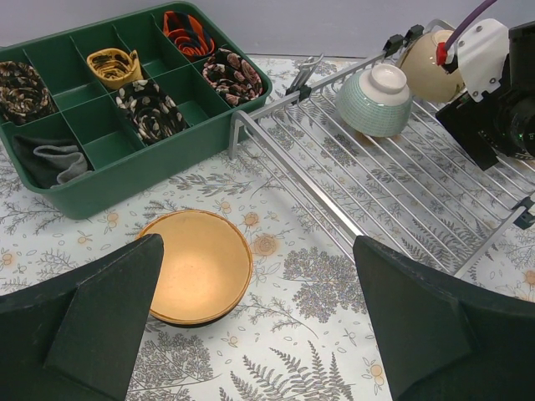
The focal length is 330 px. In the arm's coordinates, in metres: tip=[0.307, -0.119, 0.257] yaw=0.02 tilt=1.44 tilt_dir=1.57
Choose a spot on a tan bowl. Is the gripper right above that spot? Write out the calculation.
Tan bowl: at (206, 265)
Where the gripper would land: (228, 336)
Gap right in the image: about -0.029 m
Gap up in the image: about 0.068 m
Image right, in the arm's axes = (cos(yaw), sin(yaw)) = (cos(0.02), sin(0.02)) = (1.000, 0.020)
Image up, in the arm's axes = (-sin(yaw), cos(yaw)) = (-0.020, 1.000)
Move = gap right * image right + gap up * image up = -0.029 * (1.000, 0.020) + 0.068 * (-0.020, 1.000) = (-0.030, 0.067) m
Target = tip + move = (0.307, -0.119) + (-0.030, 0.067) = (0.277, -0.052) m
Distance to move = sqrt((-0.030)^2 + 0.067^2) = 0.073 m
Lined up (within 0.02 m)? 0.073 >= 0.02, so no
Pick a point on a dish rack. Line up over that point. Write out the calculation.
Dish rack: at (410, 190)
Where the gripper would land: (228, 336)
Gap right in the image: about 0.249 m
Gap up in the image: about 0.204 m
Image right, in the arm's axes = (cos(yaw), sin(yaw)) = (cos(0.02), sin(0.02)) = (1.000, 0.020)
Image up, in the arm's axes = (-sin(yaw), cos(yaw)) = (-0.020, 1.000)
Move = gap right * image right + gap up * image up = 0.249 * (1.000, 0.020) + 0.204 * (-0.020, 1.000) = (0.245, 0.209) m
Target = tip + move = (0.307, -0.119) + (0.245, 0.209) = (0.552, 0.090) m
Distance to move = sqrt(0.245^2 + 0.209^2) = 0.322 m
Lined up before the move (within 0.02 m)? 0.322 >= 0.02, so no
